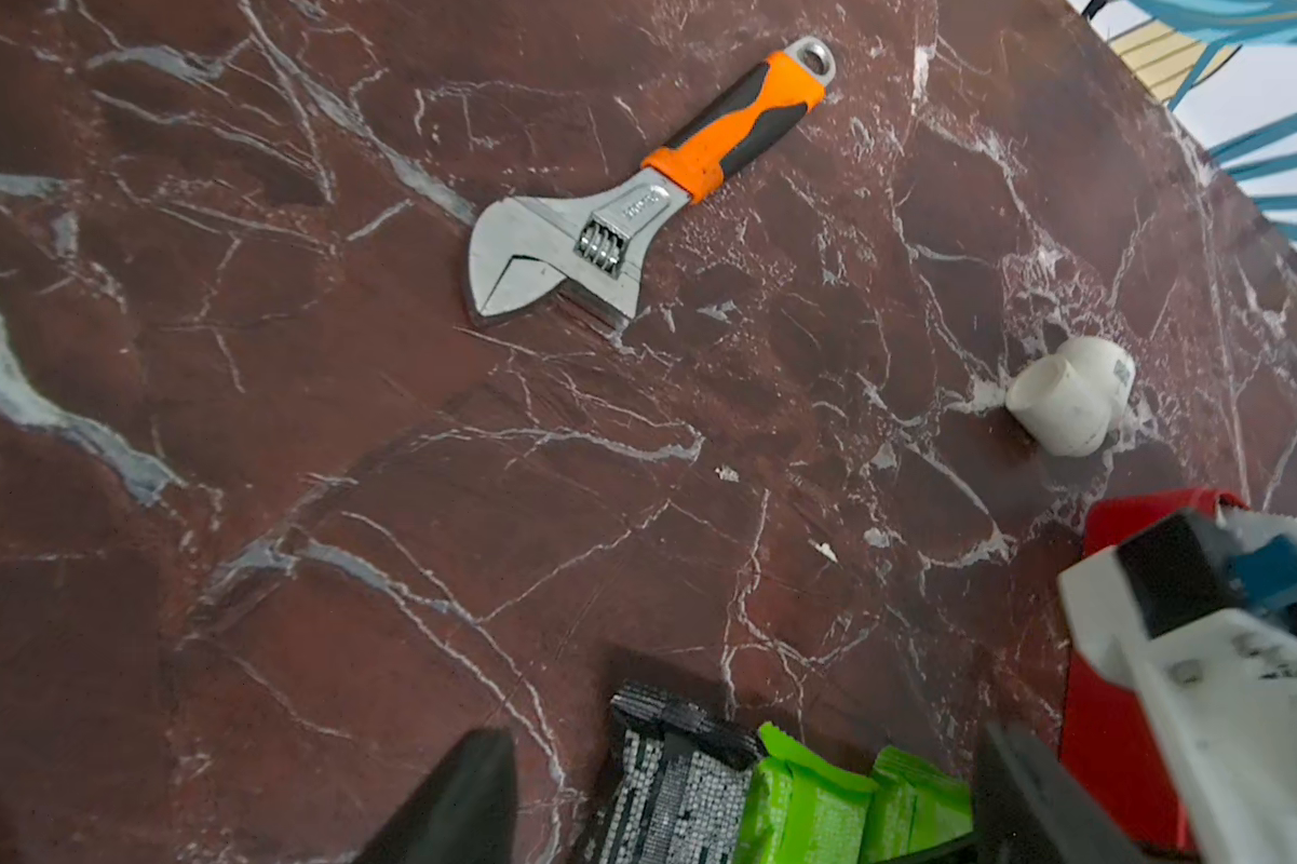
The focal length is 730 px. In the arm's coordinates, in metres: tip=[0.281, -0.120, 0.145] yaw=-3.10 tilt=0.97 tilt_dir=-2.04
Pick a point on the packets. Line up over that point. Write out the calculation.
Packets: at (719, 858)
Spot straight below the gripper: (456, 680)
Error right in the picture: about 0.073 m
Error up in the picture: about -0.046 m
Picture right, in the arm's axes = (cos(yaw), sin(yaw)) = (cos(-3.10), sin(-3.10)) = (-0.999, -0.042)
Picture up, in the arm's axes = (-sin(yaw), cos(yaw)) = (0.042, -0.999)
Move = error right * picture right + error up * picture up = 0.073 * (-0.999, -0.042) + (-0.046) * (0.042, -0.999) = (-0.075, 0.043) m
New position = tip + move = (0.281, -0.120) + (-0.075, 0.043) = (0.206, -0.077) m
Distance to move = sqrt((-0.075)^2 + 0.043^2) = 0.086 m
Lined up to begin with (within 0.02 m)? 0.086 >= 0.02, so no
